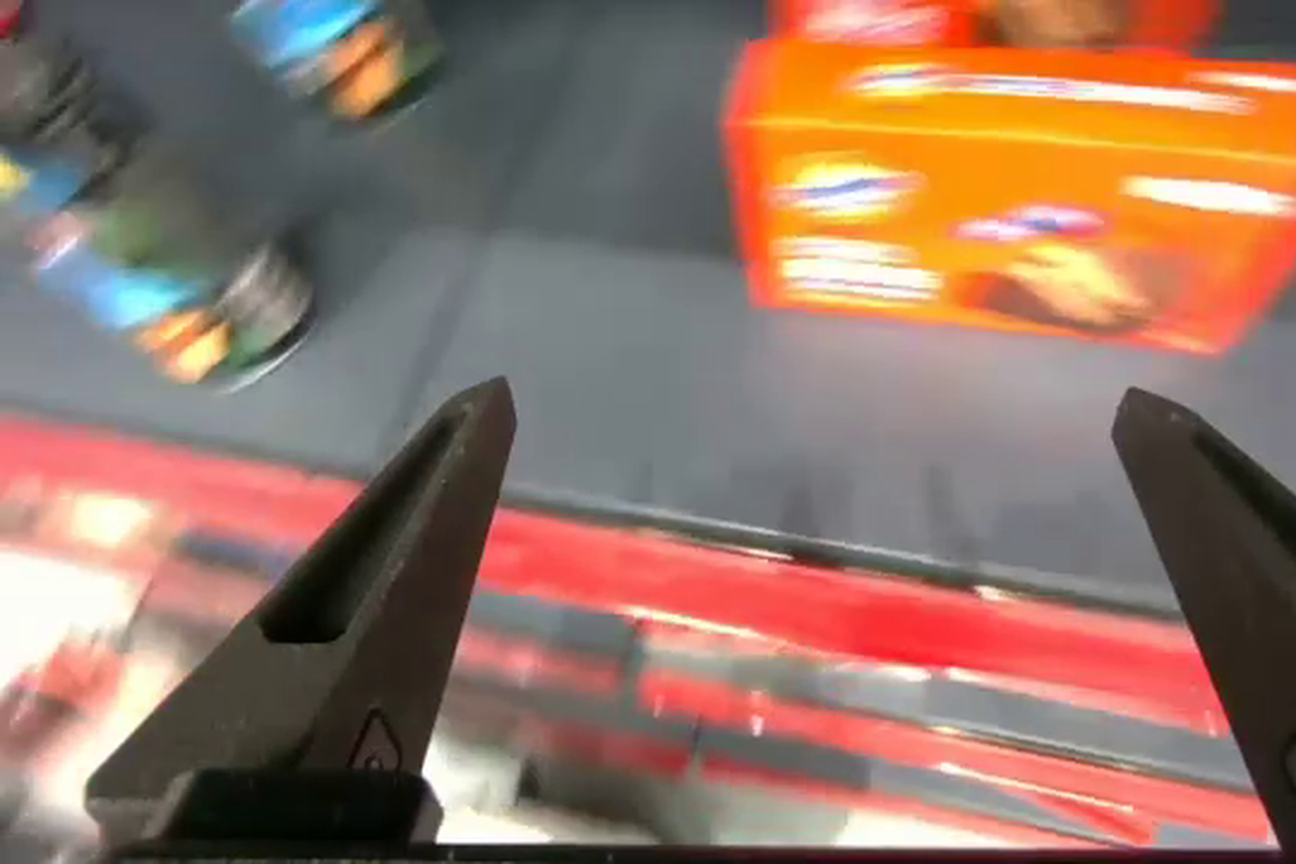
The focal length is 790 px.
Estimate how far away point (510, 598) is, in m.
0.30
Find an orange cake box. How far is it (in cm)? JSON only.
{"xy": [1074, 193], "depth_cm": 24.6}
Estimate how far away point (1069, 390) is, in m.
0.31
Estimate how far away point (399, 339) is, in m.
0.35
